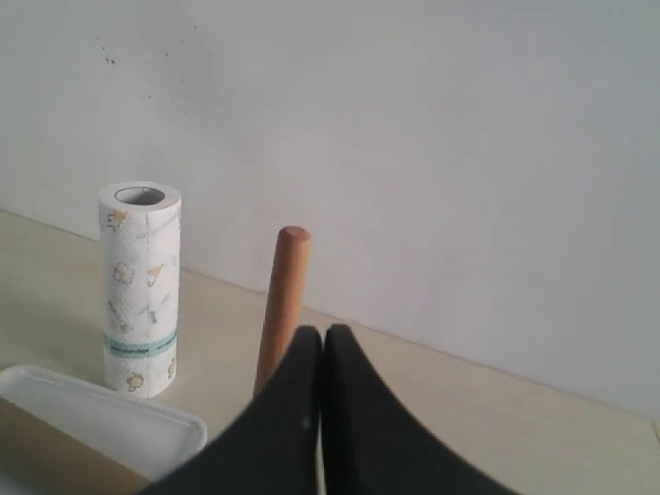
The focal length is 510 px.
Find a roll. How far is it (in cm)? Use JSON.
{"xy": [138, 211], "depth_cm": 51.1}
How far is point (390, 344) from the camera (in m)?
0.777
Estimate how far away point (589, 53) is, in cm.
56.4
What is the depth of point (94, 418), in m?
0.572
